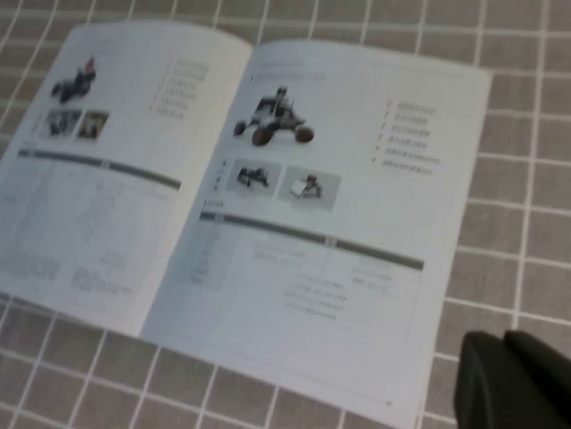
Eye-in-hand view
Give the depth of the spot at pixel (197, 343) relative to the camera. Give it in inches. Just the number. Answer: 15.9
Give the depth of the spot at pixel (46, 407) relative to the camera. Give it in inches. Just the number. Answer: 16.4
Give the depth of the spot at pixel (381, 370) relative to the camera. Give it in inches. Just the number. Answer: 14.7
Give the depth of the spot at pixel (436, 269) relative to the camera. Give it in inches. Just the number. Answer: 15.4
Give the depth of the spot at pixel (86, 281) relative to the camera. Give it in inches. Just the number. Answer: 17.5
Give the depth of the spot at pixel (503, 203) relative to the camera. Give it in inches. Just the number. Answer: 15.8
